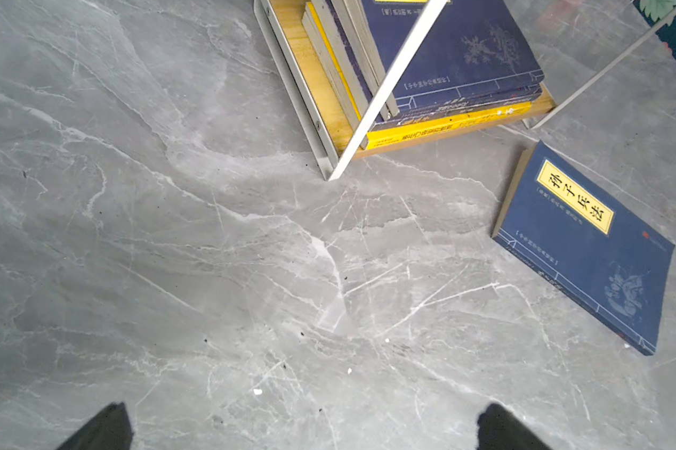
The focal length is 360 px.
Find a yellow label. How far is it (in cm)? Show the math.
Location: (552, 179)
Opposite edges: (541, 169), (610, 224)
Size in pixels = √((610 - 541)² + (224 - 169)²) = 88 px
Real size ≈ 9.4 cm
Distance = focal length × real size / size in pixels = 360 × 9.4 / 88 = 38.5 cm
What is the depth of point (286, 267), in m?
0.288
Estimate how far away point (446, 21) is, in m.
0.314
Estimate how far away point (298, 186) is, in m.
0.319
